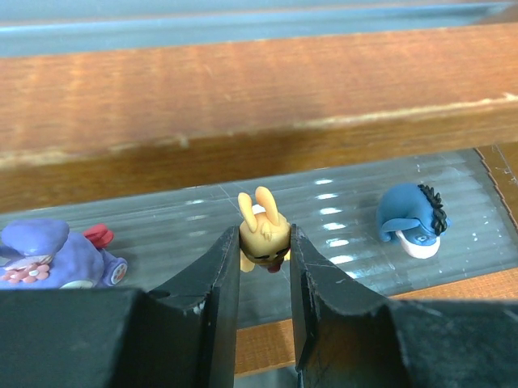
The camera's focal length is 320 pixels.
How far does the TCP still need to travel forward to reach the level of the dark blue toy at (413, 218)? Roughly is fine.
roughly 1 centimeter
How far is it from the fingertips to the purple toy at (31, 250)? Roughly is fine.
roughly 9 centimeters
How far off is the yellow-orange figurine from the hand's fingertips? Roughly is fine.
roughly 2 centimeters
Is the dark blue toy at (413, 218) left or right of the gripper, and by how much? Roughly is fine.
7 centimeters right
